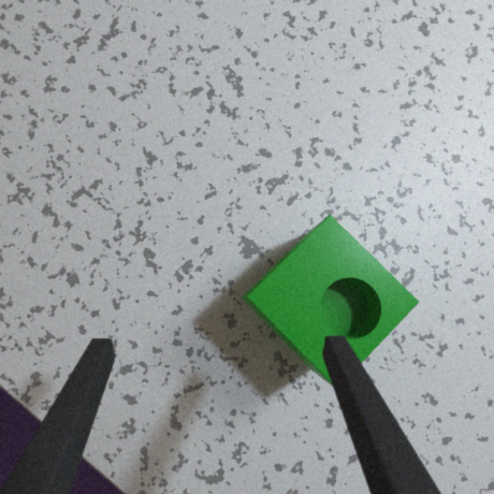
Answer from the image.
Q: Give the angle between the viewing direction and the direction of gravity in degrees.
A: about 10°
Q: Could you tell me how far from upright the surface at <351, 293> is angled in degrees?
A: about 90°
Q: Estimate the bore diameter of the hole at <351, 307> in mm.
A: about 30 mm
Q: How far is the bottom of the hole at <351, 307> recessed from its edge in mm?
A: about 16 mm
